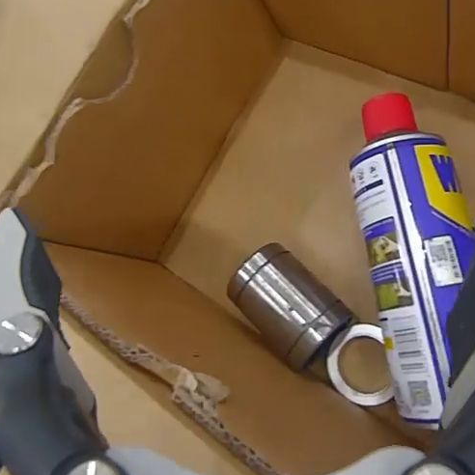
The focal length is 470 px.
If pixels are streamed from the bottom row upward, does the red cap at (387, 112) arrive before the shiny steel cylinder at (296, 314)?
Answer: no
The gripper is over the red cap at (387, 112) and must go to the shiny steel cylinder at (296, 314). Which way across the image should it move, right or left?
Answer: left
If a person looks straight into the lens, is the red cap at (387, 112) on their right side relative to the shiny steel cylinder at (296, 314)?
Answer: no
